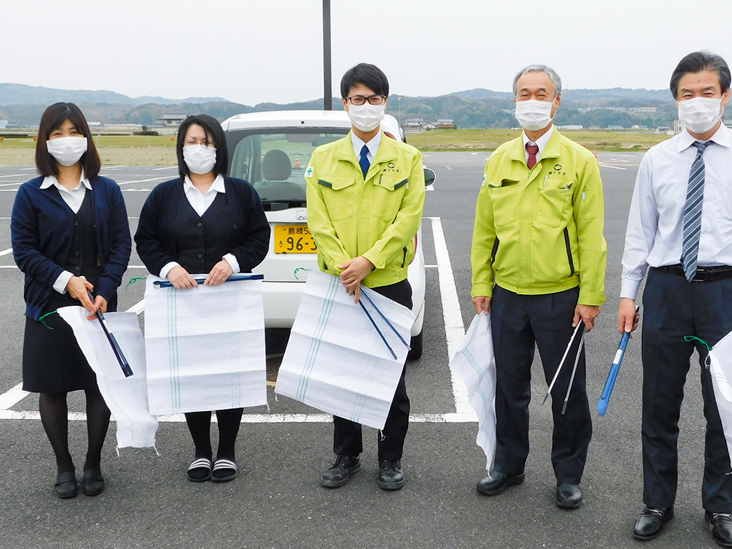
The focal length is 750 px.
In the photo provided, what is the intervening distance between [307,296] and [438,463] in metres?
1.09

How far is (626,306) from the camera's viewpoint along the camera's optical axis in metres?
3.11

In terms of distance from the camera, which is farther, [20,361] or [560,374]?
[20,361]

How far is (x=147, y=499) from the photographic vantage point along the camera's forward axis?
11.4 feet

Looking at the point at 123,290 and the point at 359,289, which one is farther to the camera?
the point at 123,290

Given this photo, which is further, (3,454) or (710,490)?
(3,454)

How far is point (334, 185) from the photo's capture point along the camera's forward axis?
3.38 meters

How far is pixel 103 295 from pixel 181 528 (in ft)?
3.58

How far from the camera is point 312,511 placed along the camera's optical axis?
330cm

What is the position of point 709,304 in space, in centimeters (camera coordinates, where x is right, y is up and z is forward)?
(134, -12, 287)

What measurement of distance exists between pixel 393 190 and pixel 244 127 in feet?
6.41

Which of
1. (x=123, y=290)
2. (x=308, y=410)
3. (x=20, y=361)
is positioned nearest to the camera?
(x=308, y=410)

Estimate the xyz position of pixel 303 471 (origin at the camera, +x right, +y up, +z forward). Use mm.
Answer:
(-306, -966, 3690)

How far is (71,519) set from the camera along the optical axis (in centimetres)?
330

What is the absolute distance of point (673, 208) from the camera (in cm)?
293

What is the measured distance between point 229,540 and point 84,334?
3.62 feet

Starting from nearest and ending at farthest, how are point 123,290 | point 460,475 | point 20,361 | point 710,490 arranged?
point 710,490 < point 460,475 < point 20,361 < point 123,290

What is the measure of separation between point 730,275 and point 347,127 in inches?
106

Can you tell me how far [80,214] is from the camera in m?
3.46

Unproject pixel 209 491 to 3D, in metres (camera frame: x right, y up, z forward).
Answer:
(-0.73, -1.01, 3.53)

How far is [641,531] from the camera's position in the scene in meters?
2.99

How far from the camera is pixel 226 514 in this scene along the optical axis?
130 inches

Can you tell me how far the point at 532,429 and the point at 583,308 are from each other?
1249 millimetres
